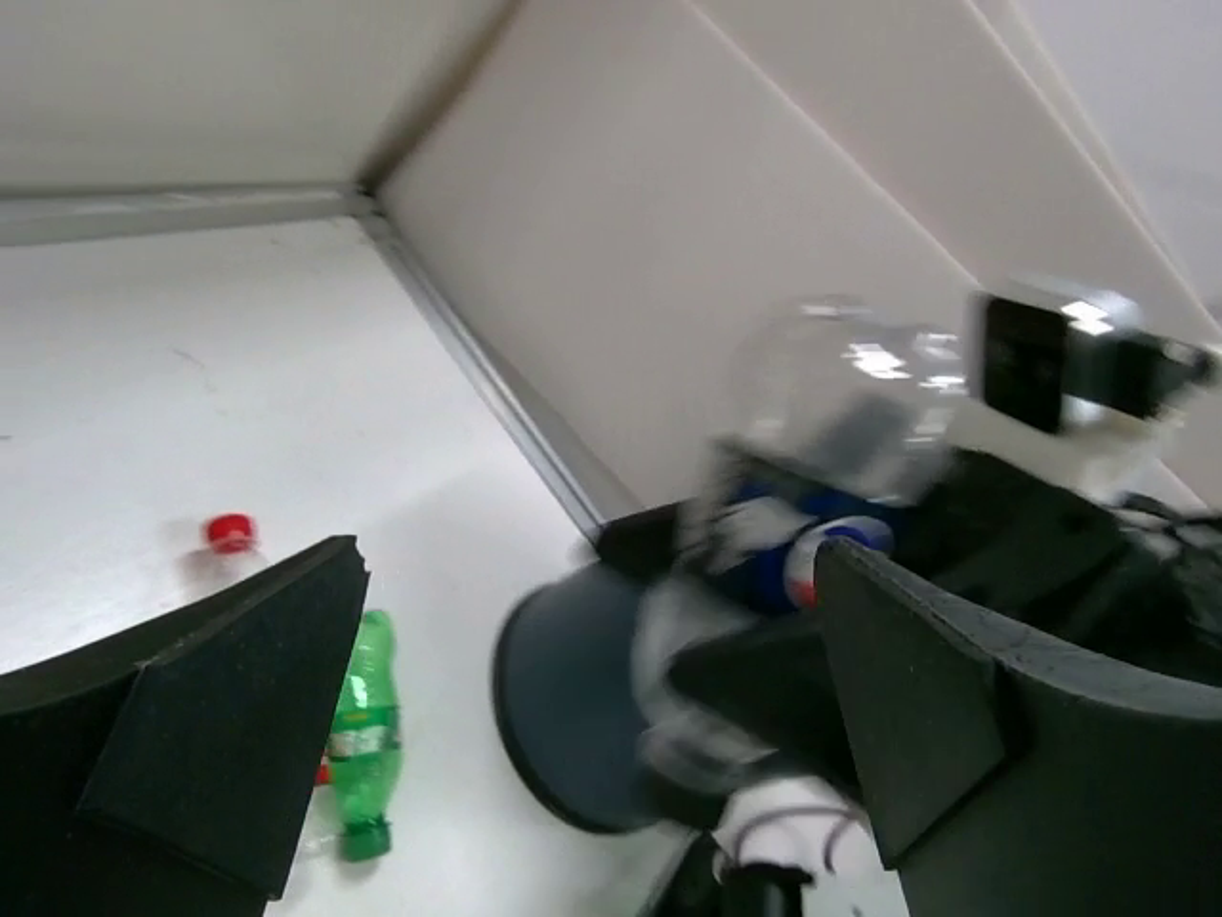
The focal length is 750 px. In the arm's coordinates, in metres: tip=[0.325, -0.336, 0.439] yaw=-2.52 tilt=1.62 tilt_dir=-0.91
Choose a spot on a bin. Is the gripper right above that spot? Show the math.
Bin: pixel (575, 709)
Spot straight below the gripper: below the image
Error right in the image ≈ 0.245 m
Error up in the image ≈ 0.157 m
Image right, in the arm's axes = (cos(yaw), sin(yaw)) = (cos(-2.52), sin(-2.52)) = (-0.813, -0.582)
Image up, in the arm's axes = (-sin(yaw), cos(yaw)) = (0.582, -0.813)
Move = error right × image right + error up × image up = 0.245 × (-0.813, -0.582) + 0.157 × (0.582, -0.813) = (-0.108, -0.270) m
New position = tip + move = (0.325, -0.336) + (-0.108, -0.270) = (0.217, -0.606) m
Distance to move = √((-0.108)² + (-0.270)²) = 0.291 m
Lined up (within 0.02 m)? 0.291 ≥ 0.02, so no
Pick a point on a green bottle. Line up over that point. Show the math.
Green bottle: pixel (358, 734)
Spot straight below the gripper: below the image
Error right in the image ≈ 0.099 m
Error up in the image ≈ 0.110 m
Image right, in the arm's axes = (cos(yaw), sin(yaw)) = (cos(-2.52), sin(-2.52)) = (-0.813, -0.582)
Image up, in the arm's axes = (-sin(yaw), cos(yaw)) = (0.582, -0.813)
Move = error right × image right + error up × image up = 0.099 × (-0.813, -0.582) + 0.110 × (0.582, -0.813) = (-0.016, -0.147) m
New position = tip + move = (0.325, -0.336) + (-0.016, -0.147) = (0.309, -0.483) m
Distance to move = √((-0.016)² + (-0.147)²) = 0.148 m
Lined up before the move (within 0.02 m)? 0.148 ≥ 0.02, so no
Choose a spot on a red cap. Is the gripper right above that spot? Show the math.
Red cap: pixel (231, 533)
Spot straight below the gripper: below the image
Error right in the image ≈ -0.016 m
Error up in the image ≈ 0.218 m
Image right, in the arm's axes = (cos(yaw), sin(yaw)) = (cos(-2.52), sin(-2.52)) = (-0.813, -0.582)
Image up, in the arm's axes = (-sin(yaw), cos(yaw)) = (0.582, -0.813)
Move = error right × image right + error up × image up = -0.016 × (-0.813, -0.582) + 0.218 × (0.582, -0.813) = (0.140, -0.168) m
New position = tip + move = (0.325, -0.336) + (0.140, -0.168) = (0.465, -0.504) m
Distance to move = √(0.140² + (-0.168)²) = 0.219 m
Lined up (within 0.02 m)? 0.219 ≥ 0.02, so no
